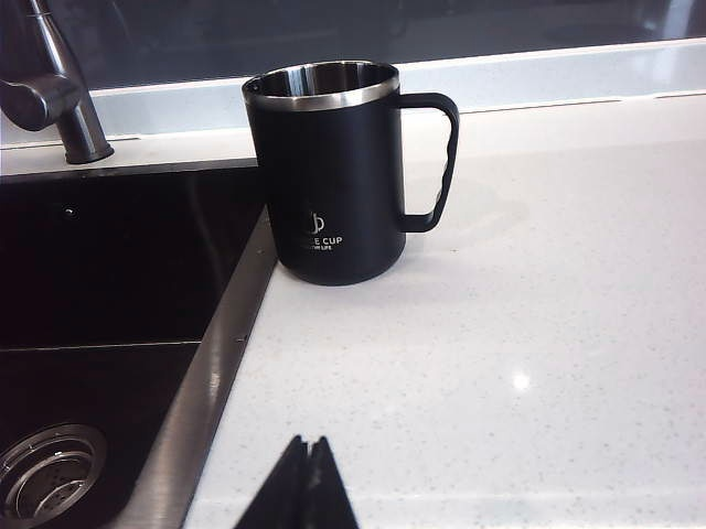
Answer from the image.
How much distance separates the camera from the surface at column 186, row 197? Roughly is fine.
468 millimeters.
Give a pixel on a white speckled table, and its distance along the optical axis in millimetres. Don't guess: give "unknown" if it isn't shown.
column 531, row 363, 232 millimeters
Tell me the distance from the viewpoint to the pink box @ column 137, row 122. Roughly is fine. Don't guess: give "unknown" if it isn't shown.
unknown
